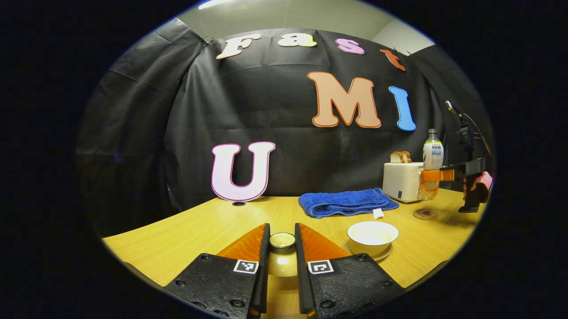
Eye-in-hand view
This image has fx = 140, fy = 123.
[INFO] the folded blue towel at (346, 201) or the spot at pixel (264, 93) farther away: the spot at pixel (264, 93)
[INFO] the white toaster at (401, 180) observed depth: 0.378 m
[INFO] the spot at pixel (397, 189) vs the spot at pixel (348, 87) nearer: the spot at pixel (397, 189)
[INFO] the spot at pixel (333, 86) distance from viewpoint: 0.540 m
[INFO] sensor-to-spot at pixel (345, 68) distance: 0.535 m
